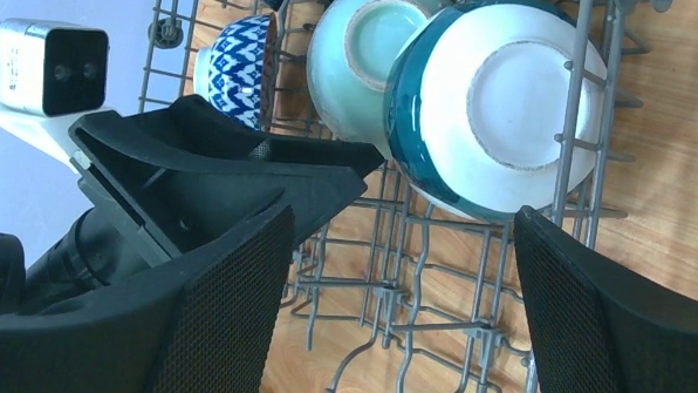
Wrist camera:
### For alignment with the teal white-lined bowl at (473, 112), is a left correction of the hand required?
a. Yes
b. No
b.

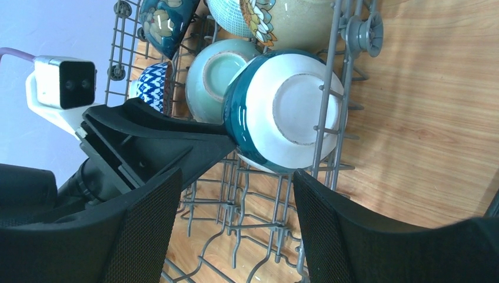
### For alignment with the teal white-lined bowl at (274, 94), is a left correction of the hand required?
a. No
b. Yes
a.

